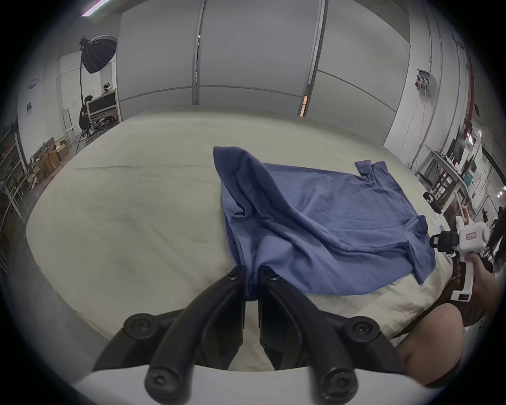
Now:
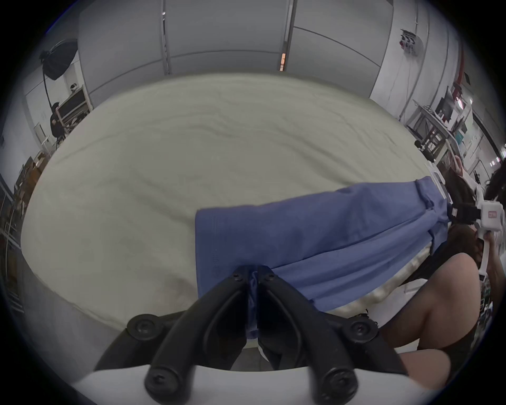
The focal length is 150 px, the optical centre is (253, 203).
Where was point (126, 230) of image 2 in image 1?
[138, 270]
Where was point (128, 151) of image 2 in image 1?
[145, 196]
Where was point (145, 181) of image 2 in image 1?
[156, 233]
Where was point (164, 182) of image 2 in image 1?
[171, 238]
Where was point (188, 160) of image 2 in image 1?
[192, 222]
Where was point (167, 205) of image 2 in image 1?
[171, 259]
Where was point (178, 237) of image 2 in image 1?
[176, 287]
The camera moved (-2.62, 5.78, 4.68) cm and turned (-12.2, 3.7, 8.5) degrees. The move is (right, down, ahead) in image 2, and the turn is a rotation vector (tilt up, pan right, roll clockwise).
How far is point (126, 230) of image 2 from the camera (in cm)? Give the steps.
Same point in image 1: (138, 270)
Lens distortion: too large to triangulate
Depth ≈ 12.9 cm
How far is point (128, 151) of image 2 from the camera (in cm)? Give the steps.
Same point in image 1: (145, 196)
Lens distortion: too large to triangulate
Depth ≈ 19.3 cm
